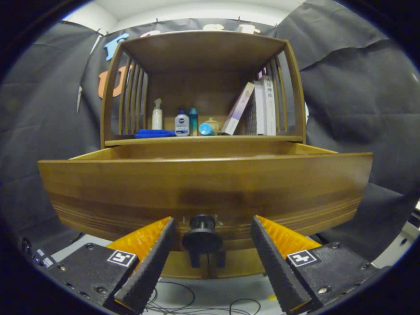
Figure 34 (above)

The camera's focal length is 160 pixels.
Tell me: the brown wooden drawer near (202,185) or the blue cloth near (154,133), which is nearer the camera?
The brown wooden drawer.
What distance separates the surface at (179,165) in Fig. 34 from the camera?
Around 0.137 m.
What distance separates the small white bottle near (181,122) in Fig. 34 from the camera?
Around 0.620 m.
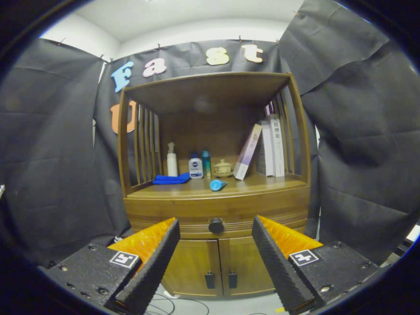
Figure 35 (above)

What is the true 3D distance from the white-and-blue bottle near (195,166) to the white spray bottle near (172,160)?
Around 0.117 m.
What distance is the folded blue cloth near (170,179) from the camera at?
Around 0.601 m.
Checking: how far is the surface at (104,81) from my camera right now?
Around 1.072 m.
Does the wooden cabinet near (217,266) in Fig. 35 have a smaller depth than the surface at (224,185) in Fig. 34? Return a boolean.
False
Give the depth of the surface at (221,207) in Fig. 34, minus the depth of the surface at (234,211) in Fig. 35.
-0.220 m.
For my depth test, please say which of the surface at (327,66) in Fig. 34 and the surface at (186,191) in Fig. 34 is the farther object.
The surface at (327,66) in Fig. 34.
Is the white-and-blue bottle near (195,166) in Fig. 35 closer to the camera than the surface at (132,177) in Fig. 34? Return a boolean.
False
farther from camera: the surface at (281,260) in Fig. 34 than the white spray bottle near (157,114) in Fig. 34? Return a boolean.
False
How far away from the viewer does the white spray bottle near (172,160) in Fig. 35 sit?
Around 0.713 m.
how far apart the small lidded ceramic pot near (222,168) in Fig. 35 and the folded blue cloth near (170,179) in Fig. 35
Around 0.223 m.
